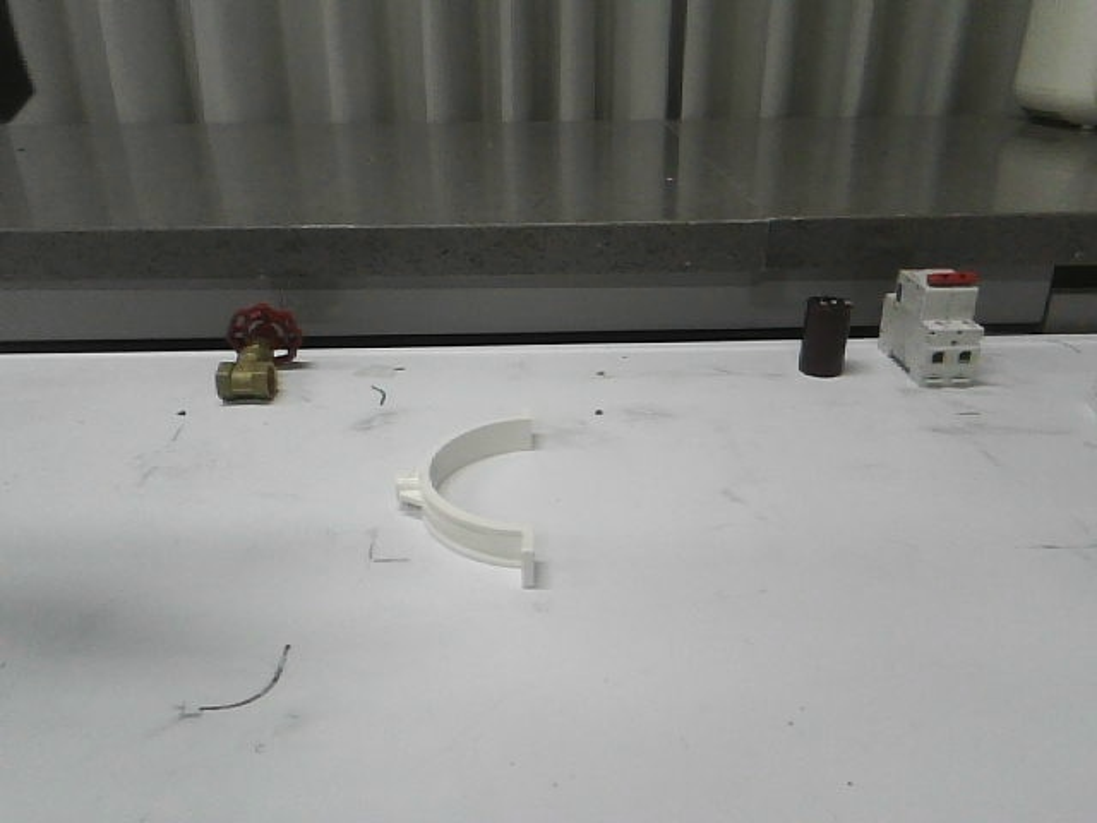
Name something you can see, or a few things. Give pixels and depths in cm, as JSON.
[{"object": "white half pipe clamp", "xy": [477, 539], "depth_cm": 39.9}, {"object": "dark brown cylindrical coupling", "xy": [825, 336], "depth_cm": 57.7}, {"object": "grey stone counter", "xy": [146, 228], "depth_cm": 62.8}, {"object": "white container background", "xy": [1056, 69], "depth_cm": 101.4}, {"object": "brass valve red handwheel", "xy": [257, 331], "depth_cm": 60.2}]
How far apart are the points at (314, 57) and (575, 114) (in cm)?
40.0
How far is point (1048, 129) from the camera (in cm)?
106.6
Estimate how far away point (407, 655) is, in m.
0.343
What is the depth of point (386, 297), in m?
0.653
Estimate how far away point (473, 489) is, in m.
0.466
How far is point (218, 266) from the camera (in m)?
0.628
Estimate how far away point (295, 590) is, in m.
0.383
